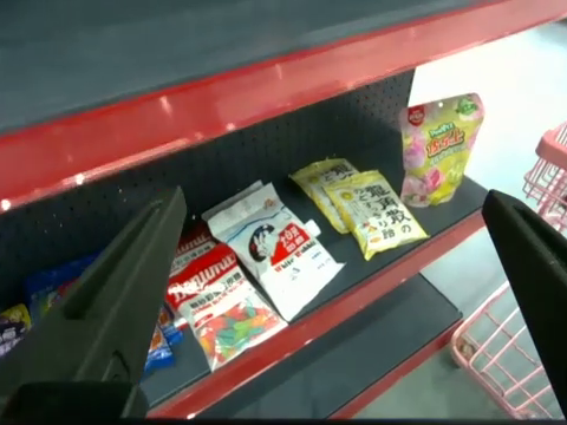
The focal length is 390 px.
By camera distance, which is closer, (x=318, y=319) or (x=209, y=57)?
(x=209, y=57)

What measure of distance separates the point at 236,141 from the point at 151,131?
442mm

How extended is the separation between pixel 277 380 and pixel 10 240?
613 millimetres

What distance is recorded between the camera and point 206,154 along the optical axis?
0.683 m

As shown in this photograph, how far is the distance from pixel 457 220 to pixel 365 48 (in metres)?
0.500

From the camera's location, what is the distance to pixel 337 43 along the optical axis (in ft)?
1.024

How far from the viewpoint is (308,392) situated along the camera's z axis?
884 mm

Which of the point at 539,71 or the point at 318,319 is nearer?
the point at 318,319

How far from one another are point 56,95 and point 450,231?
2.138ft

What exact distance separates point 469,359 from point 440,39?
83.2 cm

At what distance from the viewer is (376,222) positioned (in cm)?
69.3

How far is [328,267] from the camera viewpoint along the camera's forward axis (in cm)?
64.0

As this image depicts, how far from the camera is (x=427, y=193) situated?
726 millimetres

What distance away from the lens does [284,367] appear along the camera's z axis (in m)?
0.920

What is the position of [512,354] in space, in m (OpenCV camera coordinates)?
(0.639, 0.399, 1.028)

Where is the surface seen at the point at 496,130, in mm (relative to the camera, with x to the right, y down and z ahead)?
(1082, -415, 1893)

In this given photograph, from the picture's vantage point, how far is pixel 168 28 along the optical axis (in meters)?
0.351

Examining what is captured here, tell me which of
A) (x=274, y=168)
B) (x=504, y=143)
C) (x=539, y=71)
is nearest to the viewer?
(x=274, y=168)

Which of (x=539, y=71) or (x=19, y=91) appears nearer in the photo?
(x=19, y=91)

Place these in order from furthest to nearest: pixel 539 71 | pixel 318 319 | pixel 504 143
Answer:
1. pixel 539 71
2. pixel 504 143
3. pixel 318 319

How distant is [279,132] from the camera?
2.434ft

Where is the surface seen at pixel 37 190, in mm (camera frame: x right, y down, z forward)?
(-152, -13, 248)

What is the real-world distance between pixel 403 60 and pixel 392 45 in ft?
0.061
